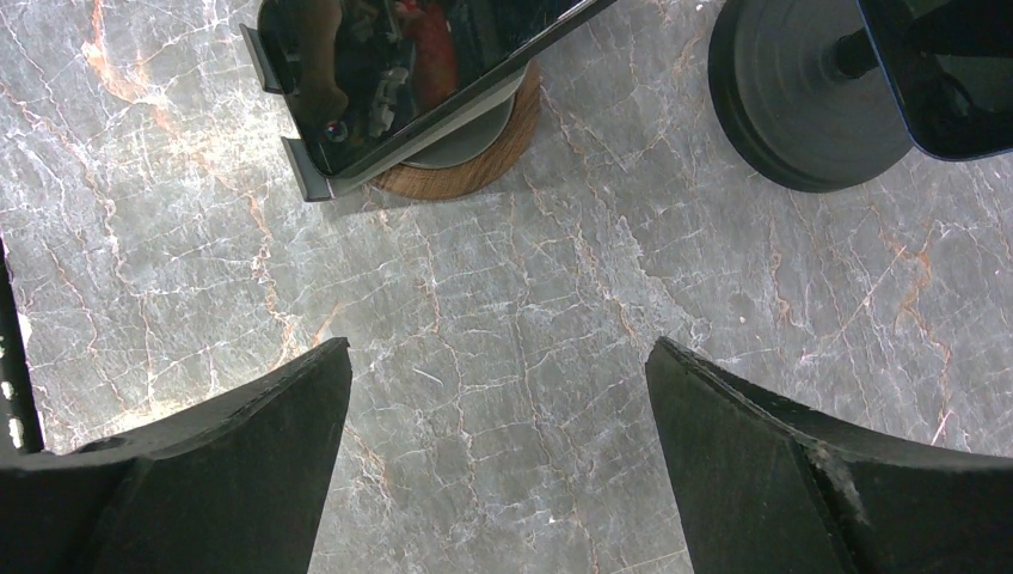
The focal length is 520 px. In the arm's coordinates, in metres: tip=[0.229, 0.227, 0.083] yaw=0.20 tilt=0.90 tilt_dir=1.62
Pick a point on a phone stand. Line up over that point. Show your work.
Phone stand: pixel (452, 160)
Where the gripper would land: (467, 327)
Offset right in the picture ≈ -0.007 m
Offset up in the picture ≈ 0.069 m
Picture right, in the arm's axes = (cos(yaw), sin(yaw)) = (cos(0.20), sin(0.20)) = (0.980, 0.199)
Picture up, in the arm's axes = (-sin(yaw), cos(yaw)) = (-0.199, 0.980)
Move = offset right × picture right + offset up × picture up = -0.007 × (0.980, 0.199) + 0.069 × (-0.199, 0.980) = (-0.021, 0.066) m
Target = tip + move = (0.229, 0.227) + (-0.021, 0.066) = (0.208, 0.293) m
Distance to move = √((-0.021)² + 0.066²) = 0.069 m
Lined up before the move (within 0.02 m)? 0.069 ≥ 0.02, so no
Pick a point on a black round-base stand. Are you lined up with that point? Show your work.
Black round-base stand: pixel (799, 90)
Where the gripper would land: (467, 327)
Offset right in the picture ≈ 0.146 m
Offset up in the picture ≈ 0.106 m
Picture right, in the arm's axes = (cos(yaw), sin(yaw)) = (cos(0.20), sin(0.20)) = (0.980, 0.199)
Picture up, in the arm's axes = (-sin(yaw), cos(yaw)) = (-0.199, 0.980)
Move = offset right × picture right + offset up × picture up = 0.146 × (0.980, 0.199) + 0.106 × (-0.199, 0.980) = (0.122, 0.133) m
Target = tip + move = (0.229, 0.227) + (0.122, 0.133) = (0.351, 0.360) m
Distance to move = √(0.122² + 0.133²) = 0.180 m
Lined up (within 0.02 m)? 0.180 ≥ 0.02, so no
